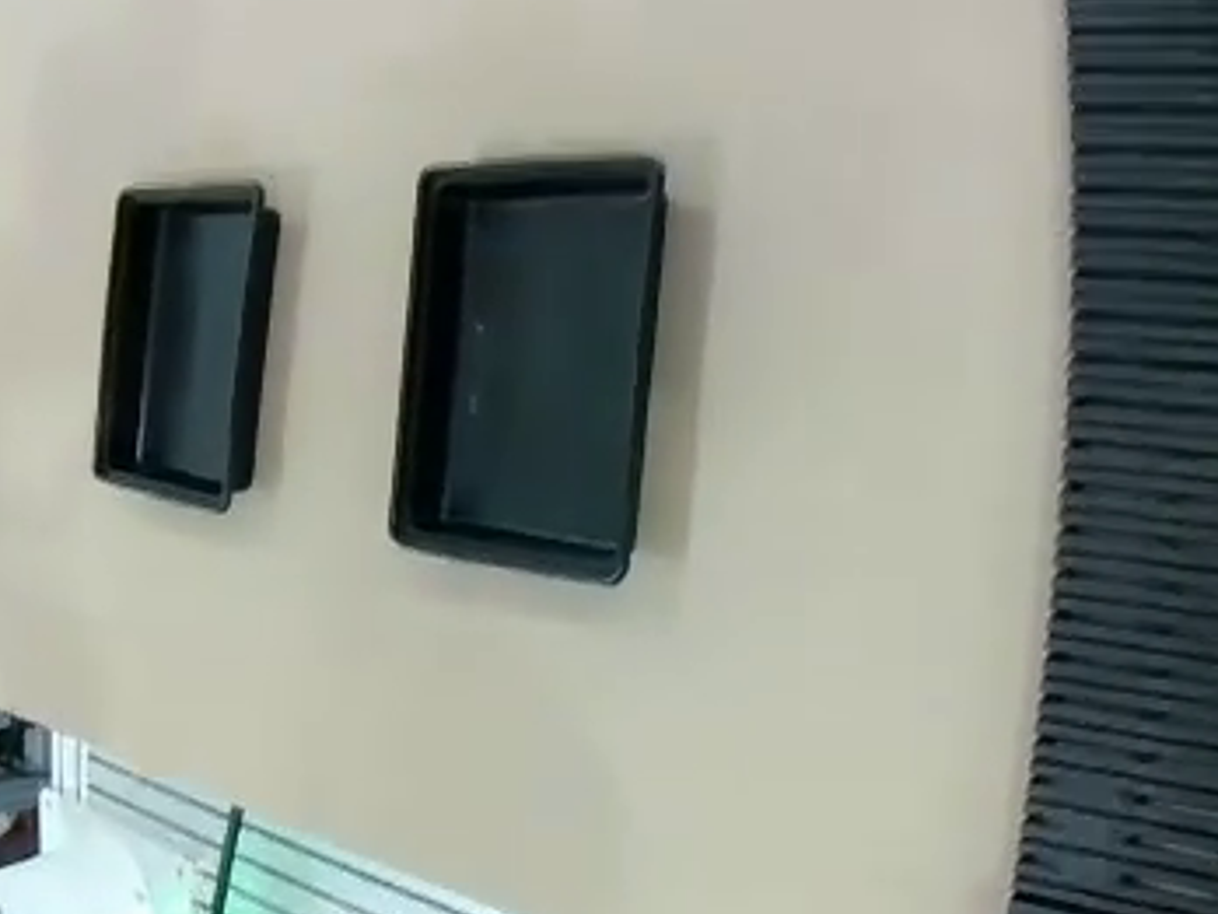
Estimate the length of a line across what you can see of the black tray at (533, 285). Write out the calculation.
Real span: about 19.1 cm
Edge pixels: (511, 564), (545, 163)
Span in the image = sqrt((545 - 511)^2 + (564 - 163)^2) = 402 px
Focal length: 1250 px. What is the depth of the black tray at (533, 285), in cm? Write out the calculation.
Distance = focal length * real span / span in the image = 1250 * 19.1 / 402 = 59.4 cm
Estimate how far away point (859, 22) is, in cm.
46.9
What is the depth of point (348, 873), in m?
0.921
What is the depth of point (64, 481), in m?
0.866
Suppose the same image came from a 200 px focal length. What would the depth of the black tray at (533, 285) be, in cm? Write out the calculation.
Distance = focal length * real span / span in the image = 200 * 19.1 / 402 = 9.5 cm
